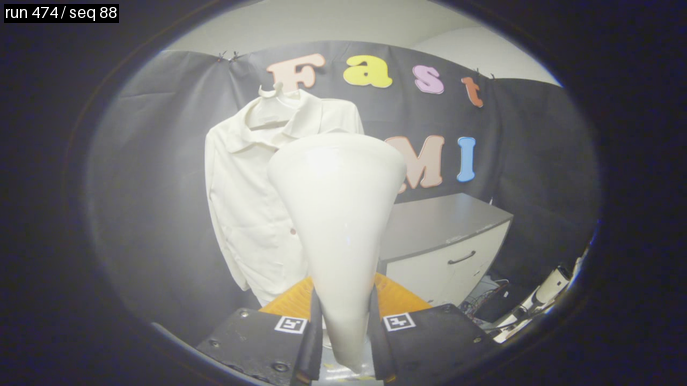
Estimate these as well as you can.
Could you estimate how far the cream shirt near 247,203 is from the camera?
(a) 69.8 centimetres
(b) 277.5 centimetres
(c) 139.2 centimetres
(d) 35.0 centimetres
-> (d)
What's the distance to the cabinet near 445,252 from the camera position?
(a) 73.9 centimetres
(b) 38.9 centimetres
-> (b)
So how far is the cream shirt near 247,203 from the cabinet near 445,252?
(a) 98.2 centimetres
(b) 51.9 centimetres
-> (b)
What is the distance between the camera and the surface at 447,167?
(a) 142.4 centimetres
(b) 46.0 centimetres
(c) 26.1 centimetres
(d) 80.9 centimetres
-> (d)
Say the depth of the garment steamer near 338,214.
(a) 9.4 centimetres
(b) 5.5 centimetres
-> (a)
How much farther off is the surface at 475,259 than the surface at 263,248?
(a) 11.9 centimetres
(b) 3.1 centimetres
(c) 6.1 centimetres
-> (c)
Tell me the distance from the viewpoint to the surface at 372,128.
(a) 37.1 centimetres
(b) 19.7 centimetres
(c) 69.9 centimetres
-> (c)
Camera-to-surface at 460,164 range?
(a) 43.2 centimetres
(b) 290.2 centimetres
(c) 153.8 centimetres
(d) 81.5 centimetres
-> (d)
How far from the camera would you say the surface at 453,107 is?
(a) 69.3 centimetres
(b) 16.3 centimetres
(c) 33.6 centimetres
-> (a)
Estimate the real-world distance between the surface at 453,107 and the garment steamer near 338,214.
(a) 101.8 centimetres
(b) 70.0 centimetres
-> (a)
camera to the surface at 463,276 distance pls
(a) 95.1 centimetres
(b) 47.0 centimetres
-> (b)
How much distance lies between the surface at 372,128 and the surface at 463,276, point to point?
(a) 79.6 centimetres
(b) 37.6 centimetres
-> (a)
